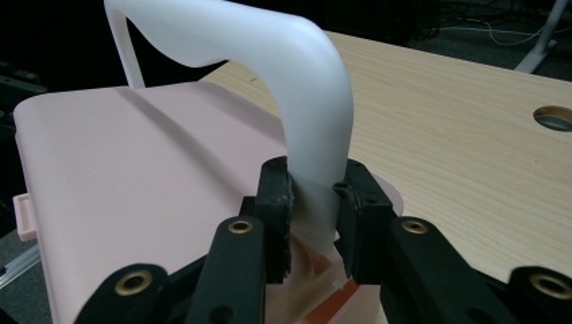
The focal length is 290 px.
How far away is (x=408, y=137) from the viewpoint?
1.262 feet

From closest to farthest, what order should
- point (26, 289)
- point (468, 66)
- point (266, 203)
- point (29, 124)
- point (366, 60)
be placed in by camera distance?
point (266, 203)
point (29, 124)
point (468, 66)
point (366, 60)
point (26, 289)

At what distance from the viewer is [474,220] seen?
0.960 ft

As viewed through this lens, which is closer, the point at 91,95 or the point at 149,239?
the point at 149,239

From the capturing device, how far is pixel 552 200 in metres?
0.292

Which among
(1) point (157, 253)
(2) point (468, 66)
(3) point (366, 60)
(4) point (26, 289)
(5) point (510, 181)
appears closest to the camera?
(1) point (157, 253)

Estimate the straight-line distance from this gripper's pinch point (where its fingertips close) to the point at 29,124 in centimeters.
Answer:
19.4

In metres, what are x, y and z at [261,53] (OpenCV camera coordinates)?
(-0.006, -0.028, 0.077)

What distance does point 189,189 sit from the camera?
13.7 cm

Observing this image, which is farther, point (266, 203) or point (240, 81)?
point (240, 81)

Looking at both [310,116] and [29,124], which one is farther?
[29,124]

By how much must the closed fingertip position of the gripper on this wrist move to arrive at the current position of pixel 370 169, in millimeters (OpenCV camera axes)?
(96, 3, 249)

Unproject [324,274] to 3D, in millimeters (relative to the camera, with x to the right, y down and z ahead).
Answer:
(13, 38, 99)

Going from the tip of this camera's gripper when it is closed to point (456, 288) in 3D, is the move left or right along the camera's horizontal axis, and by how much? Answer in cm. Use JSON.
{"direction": "right", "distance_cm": 2.1}

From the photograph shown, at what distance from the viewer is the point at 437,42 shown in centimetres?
168.5

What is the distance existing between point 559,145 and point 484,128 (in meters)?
0.074

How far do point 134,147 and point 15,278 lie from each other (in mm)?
1536

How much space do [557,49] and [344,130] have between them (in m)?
1.957

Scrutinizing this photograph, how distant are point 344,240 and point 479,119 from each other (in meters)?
0.388

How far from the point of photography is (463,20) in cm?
178.0

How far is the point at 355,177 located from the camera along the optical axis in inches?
3.50

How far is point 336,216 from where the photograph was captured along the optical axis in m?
0.094

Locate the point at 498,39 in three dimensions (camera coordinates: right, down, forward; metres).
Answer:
(1.159, -0.662, 1.582)

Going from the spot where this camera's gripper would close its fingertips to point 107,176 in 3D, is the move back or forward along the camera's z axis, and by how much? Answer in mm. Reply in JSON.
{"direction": "forward", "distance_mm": 36}

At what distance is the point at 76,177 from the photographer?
0.144 meters

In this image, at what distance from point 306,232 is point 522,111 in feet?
1.380
